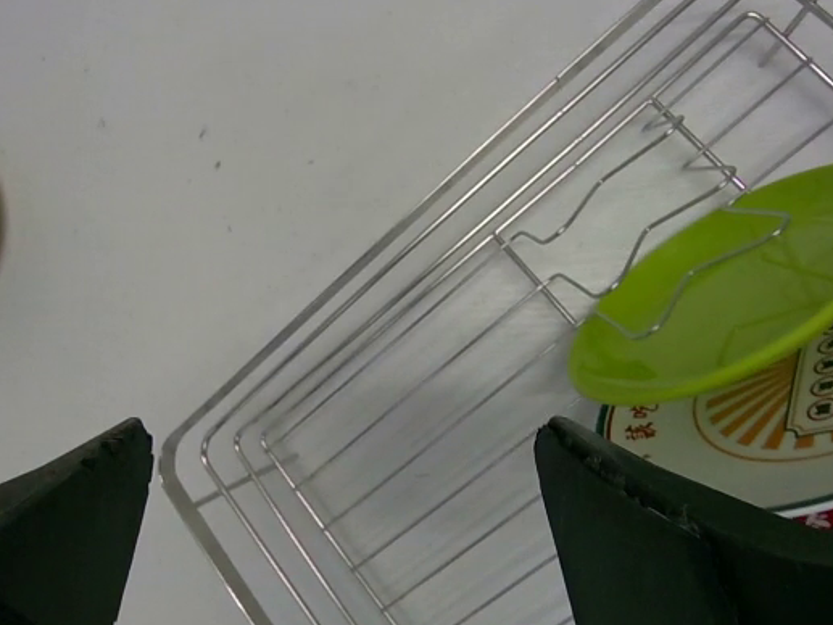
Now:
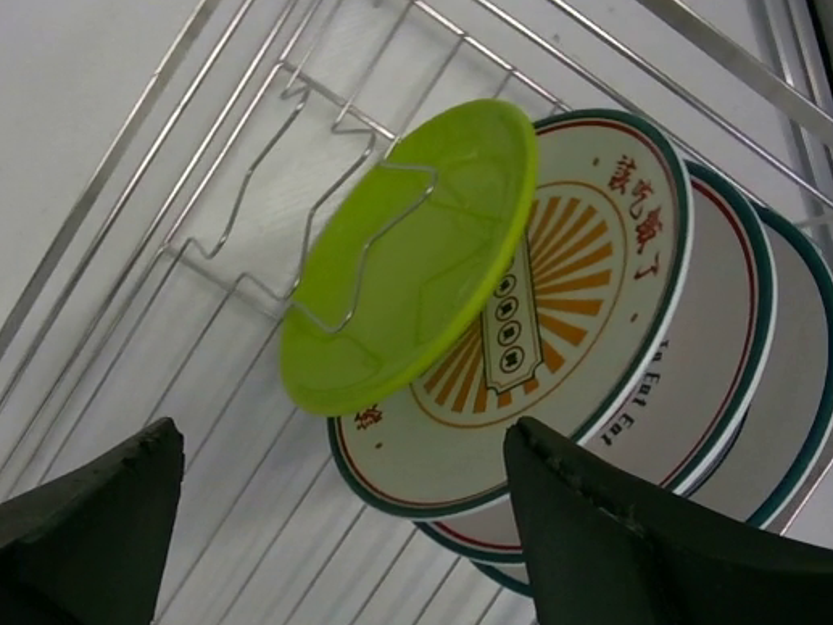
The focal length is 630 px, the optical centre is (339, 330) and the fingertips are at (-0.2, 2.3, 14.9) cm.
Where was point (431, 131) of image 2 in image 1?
[791, 183]
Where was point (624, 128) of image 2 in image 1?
out of view
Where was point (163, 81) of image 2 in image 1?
[541, 101]
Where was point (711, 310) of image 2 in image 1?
out of view
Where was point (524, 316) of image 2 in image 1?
out of view
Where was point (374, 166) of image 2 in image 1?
[717, 209]
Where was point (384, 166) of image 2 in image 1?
[727, 211]
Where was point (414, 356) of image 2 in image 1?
[708, 373]
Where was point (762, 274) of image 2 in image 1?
out of view
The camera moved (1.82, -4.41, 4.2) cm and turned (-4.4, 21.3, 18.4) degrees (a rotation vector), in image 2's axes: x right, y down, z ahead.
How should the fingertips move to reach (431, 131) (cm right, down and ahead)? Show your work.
Match in image 1: (791, 183)
Lens distortion: small
Corrected for the turn = (791, 183) rotated by (4.4, -21.3, -18.4) degrees = (446, 73)
Parallax in y = 73 - 131 = -58 px
Pixels from centre = 73 - 330 = -257 px
Depth = (focal length * move down - pixels from centre * move ahead) / parallax = (630 * (-4.41) - (-257) * 4.2) / (-58) = (-2778.3 - (-1079.4)) / (-58) = -1698.9 / (-58) = 29.3 cm
Right of the camera = (x - centre x) * depth / focal length = (431 - 339) * 29.3 / 630 = 4.3 cm
Down from the camera = (y - centre y) * depth / focal length = (131 - 330) * 29.3 / 630 = -9.3 cm
From the fingertips = (right, down, depth) - fingertips = (4.3, -9.3, 29.3) - (-0.2, 2.3, 14.9) = (4.5, -11.6, 14.4) cm
Would the fingertips close on that exact spot? no
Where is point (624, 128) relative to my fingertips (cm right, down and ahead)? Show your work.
Match in image 1: out of view, so can't triangulate
Estimated depth ≈ 23.2 cm
Right of the camera ≈ 10.7 cm
Down from the camera ≈ -7.6 cm
From the fingertips = (right, down, depth) - fingertips = (10.7, -7.6, 23.2) - (-0.2, 2.3, 14.9) = (10.9, -9.9, 8.3) cm
Would the fingertips close on that exact spot? no
